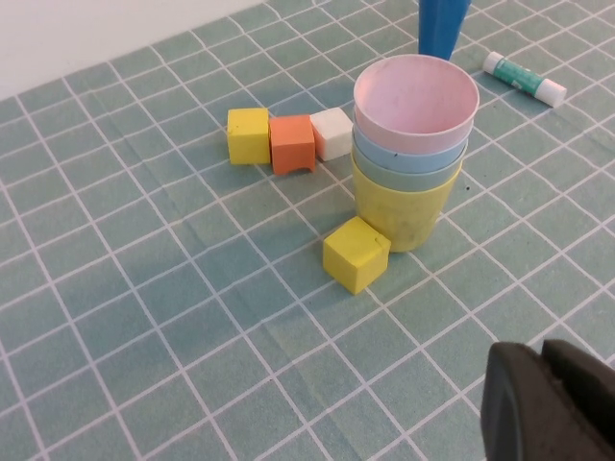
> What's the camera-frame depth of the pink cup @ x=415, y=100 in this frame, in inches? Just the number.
16.0
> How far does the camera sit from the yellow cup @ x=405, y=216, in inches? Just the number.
16.3
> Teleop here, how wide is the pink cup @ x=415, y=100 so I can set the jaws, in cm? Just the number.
7.5
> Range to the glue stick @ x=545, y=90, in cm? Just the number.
57.2
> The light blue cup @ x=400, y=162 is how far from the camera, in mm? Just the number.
372
